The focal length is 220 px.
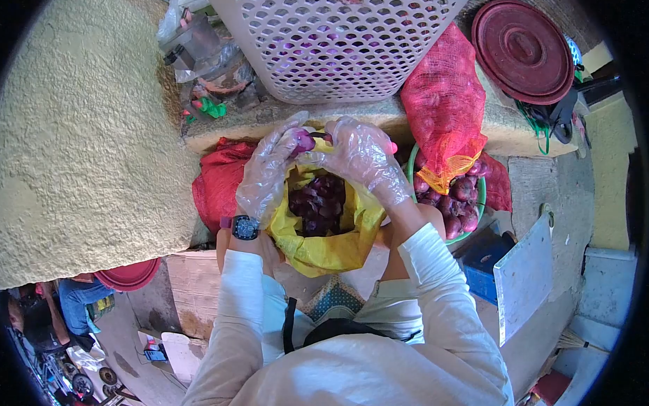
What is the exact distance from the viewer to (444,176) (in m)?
0.450

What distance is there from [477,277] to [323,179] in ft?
2.630

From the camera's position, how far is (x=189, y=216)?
57.6cm

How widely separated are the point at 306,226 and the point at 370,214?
0.865 ft

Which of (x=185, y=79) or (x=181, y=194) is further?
(x=181, y=194)

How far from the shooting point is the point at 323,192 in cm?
68.5

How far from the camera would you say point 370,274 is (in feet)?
2.734

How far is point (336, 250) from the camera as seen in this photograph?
0.520 meters

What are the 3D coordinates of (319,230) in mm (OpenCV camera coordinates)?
(-16, 90, 711)

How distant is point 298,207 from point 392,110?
41.7cm

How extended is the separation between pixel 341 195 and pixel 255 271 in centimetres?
41.7

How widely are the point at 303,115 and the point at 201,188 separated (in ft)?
1.490

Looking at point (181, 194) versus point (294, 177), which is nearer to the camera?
point (181, 194)

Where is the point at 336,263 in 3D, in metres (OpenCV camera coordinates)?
(0.029, 0.145, 0.503)

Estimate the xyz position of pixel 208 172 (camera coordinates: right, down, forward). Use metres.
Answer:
(-0.346, -0.092, 0.578)

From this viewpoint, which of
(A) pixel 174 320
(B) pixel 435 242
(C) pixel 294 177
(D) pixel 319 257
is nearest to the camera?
(B) pixel 435 242

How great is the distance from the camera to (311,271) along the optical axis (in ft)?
1.975

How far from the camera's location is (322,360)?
0.234m

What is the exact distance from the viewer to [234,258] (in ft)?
1.053

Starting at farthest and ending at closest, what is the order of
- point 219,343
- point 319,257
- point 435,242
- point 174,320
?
point 174,320
point 319,257
point 435,242
point 219,343

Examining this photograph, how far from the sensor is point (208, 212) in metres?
0.617

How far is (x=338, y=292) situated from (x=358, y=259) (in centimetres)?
11.1
